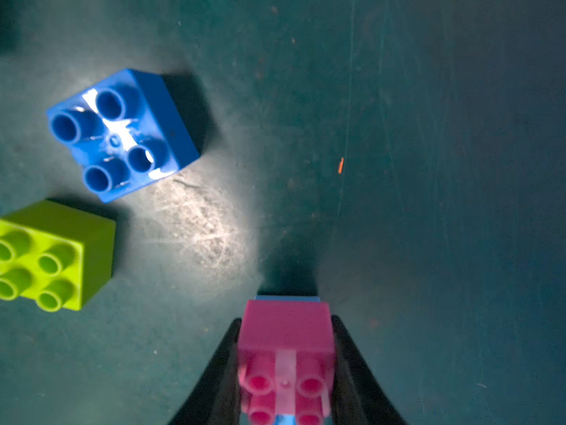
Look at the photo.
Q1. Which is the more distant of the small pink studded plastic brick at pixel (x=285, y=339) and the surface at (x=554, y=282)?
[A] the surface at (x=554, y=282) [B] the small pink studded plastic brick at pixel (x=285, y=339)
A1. [A]

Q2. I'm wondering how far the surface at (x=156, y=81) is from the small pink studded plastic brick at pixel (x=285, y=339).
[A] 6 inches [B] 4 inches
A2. [B]

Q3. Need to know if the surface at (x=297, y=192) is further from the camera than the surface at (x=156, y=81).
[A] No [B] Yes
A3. [B]

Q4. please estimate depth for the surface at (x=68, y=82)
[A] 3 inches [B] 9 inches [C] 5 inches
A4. [A]

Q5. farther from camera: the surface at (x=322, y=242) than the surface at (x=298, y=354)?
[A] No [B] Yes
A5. [B]

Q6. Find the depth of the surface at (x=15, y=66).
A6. 3 inches.

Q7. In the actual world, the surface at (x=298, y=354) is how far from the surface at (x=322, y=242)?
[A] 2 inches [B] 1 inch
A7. [A]

